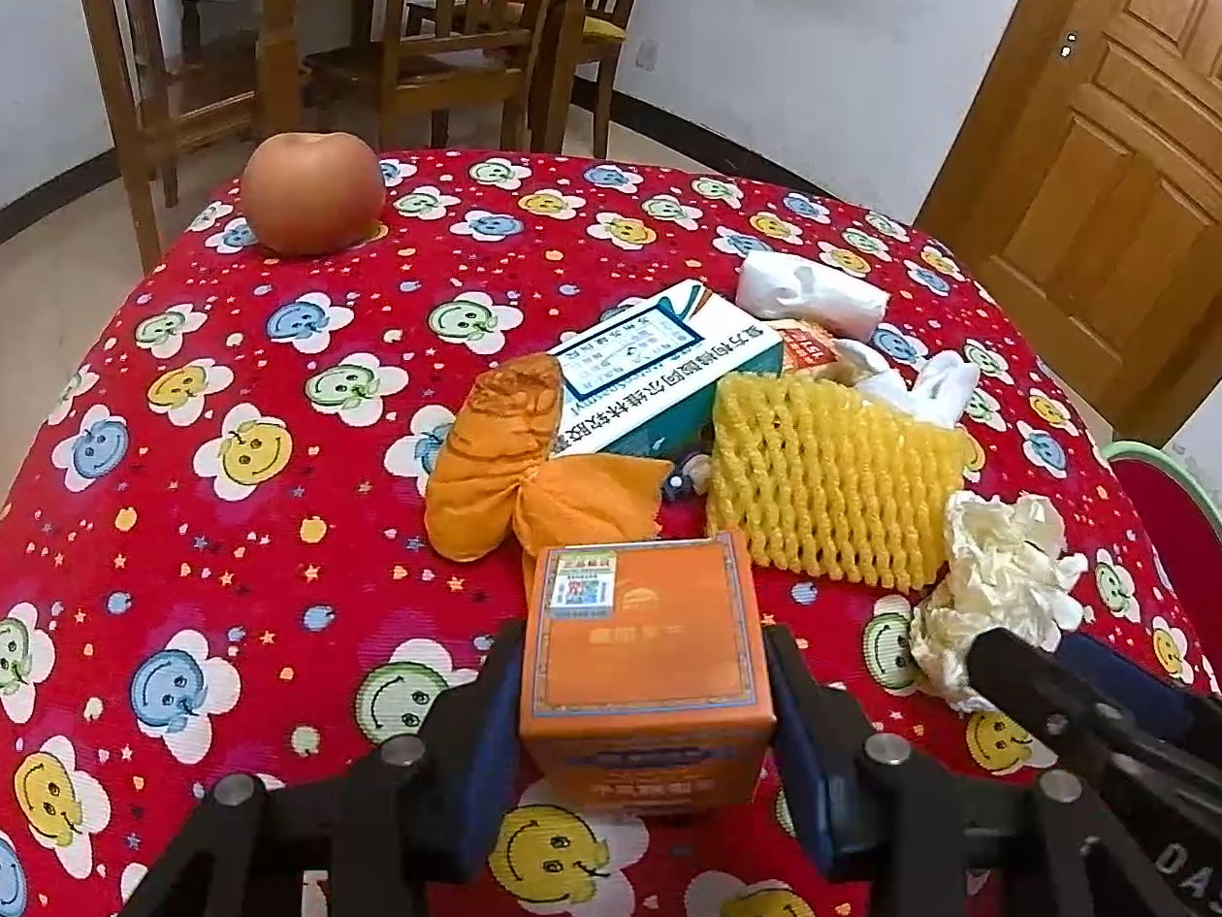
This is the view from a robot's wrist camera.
The real-world width of the small orange box is close to 1.7in.
Going straight from the orange crumpled wrapper @ column 516, row 474 to the teal-and-white carton @ column 652, row 376 covers 2.2in.
The apple @ column 312, row 192 and the small orange box @ column 647, row 658 sit about 10.1in from each other.
